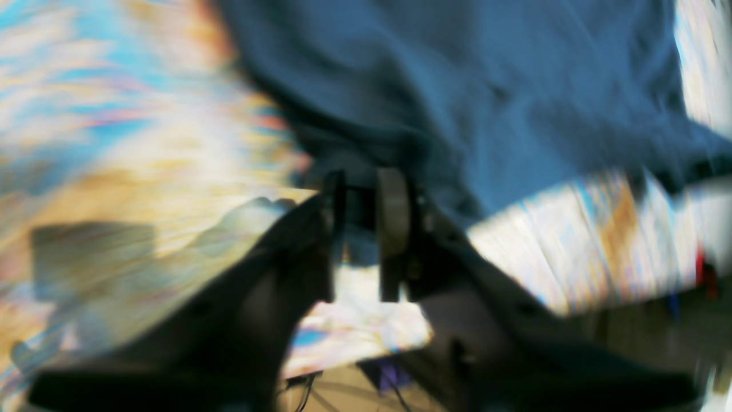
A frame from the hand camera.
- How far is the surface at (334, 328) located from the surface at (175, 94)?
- 160 millimetres.
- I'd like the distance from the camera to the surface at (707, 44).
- 484 millimetres.
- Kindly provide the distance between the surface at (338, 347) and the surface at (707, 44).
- 719 millimetres.
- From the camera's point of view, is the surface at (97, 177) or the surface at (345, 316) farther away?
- The surface at (345, 316).
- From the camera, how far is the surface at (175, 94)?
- 148 millimetres.
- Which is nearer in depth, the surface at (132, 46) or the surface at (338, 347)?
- The surface at (132, 46).
